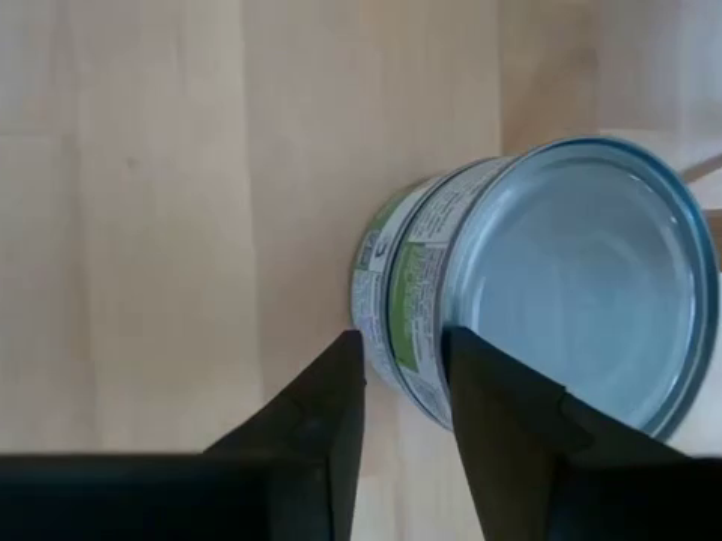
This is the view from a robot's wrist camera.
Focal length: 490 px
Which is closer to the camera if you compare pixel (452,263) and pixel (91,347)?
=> Pixel (452,263)
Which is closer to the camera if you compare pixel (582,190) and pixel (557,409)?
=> Pixel (557,409)
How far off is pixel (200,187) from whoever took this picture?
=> Approximately 5.4 inches
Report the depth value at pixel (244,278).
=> Approximately 5.6 inches
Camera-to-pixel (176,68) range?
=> Approximately 5.1 inches
